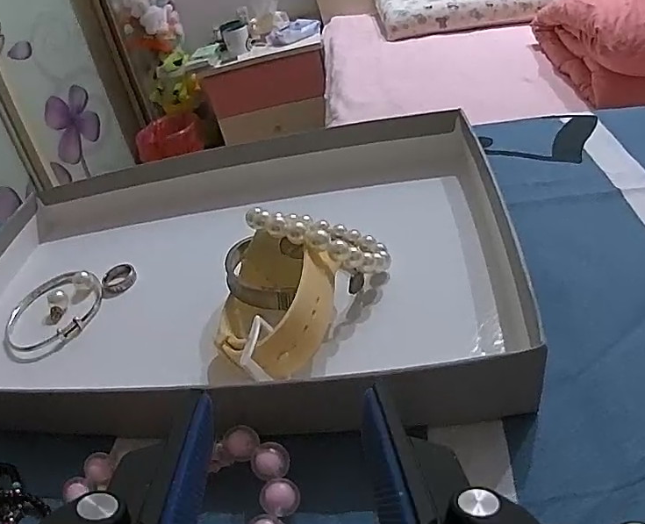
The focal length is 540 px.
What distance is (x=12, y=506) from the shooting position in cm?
18.8

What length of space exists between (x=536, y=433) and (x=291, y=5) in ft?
7.150

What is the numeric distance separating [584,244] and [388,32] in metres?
1.577

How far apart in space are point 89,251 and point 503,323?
0.914ft

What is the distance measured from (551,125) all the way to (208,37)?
2061mm

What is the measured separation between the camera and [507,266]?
0.747 ft

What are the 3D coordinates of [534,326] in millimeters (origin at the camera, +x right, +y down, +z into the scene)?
(74, 22, 177)

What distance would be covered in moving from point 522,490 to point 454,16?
5.584 feet

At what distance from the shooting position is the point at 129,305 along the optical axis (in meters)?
0.294

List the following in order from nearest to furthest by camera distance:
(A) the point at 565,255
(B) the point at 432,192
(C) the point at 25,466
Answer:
(C) the point at 25,466
(A) the point at 565,255
(B) the point at 432,192

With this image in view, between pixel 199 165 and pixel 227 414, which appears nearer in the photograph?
pixel 227 414

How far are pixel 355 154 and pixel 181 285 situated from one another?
13.9 centimetres

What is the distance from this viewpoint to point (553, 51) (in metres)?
1.264

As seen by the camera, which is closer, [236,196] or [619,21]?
[236,196]

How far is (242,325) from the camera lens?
233 mm

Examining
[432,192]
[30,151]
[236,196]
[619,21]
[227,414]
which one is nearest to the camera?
[227,414]

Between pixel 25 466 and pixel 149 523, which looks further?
pixel 25 466

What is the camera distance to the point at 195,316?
273mm

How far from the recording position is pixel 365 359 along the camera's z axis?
0.224m

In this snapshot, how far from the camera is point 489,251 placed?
258mm

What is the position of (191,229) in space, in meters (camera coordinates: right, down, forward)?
(-0.085, -0.021, 0.345)

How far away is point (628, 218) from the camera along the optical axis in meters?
0.260

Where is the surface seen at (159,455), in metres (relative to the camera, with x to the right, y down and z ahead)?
(-0.030, 0.037, 0.095)
